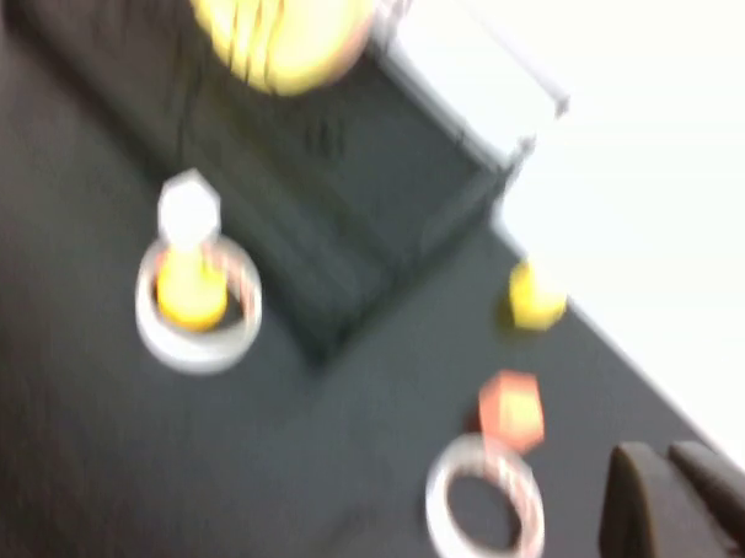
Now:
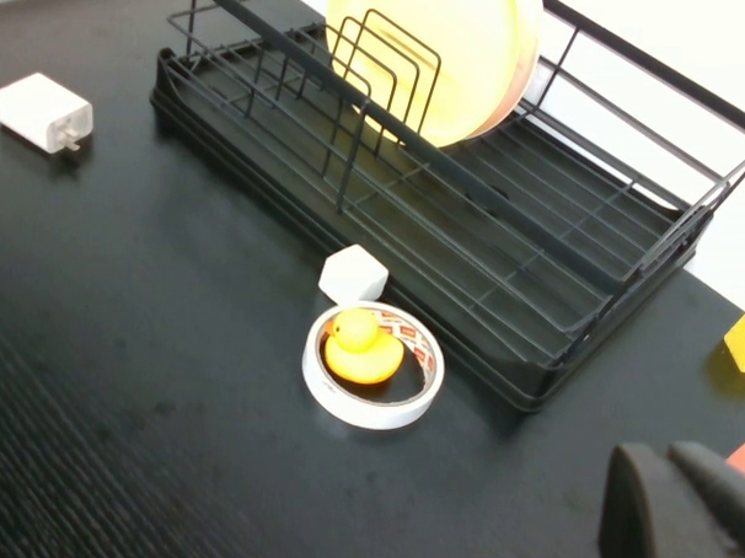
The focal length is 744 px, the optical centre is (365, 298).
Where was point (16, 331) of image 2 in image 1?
out of view
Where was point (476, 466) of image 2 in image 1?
[277, 399]
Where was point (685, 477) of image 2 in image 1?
on the gripper
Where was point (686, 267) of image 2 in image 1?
[492, 222]
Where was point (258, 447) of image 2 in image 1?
[86, 381]
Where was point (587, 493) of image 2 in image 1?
[366, 422]
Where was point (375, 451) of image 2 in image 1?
[191, 386]
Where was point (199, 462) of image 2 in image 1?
[30, 394]
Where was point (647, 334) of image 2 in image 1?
[444, 285]
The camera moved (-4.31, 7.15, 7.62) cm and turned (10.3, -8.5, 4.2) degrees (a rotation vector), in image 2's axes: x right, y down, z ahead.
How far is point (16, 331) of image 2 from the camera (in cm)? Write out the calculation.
In image 1: out of view, so can't triangulate
Depth ≈ 44.4 cm
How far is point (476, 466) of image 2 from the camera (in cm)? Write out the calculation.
In image 1: (277, 399)
Lens distortion: small
Corrected for the turn = (277, 399) rotated by (-10.3, 8.5, -4.2) degrees = (400, 542)
Shift in x = 400 − 476 = -76 px
Pixels from centre = 400 − 365 = 35 px
Depth = (focal length × move right − pixels from centre × move ahead) / shift = (744 × (-4.31) − 35 × 7.62) / (-76) = (-3206.64 − 266.7) / (-76) = -3473.34 / (-76) = 45.7 cm
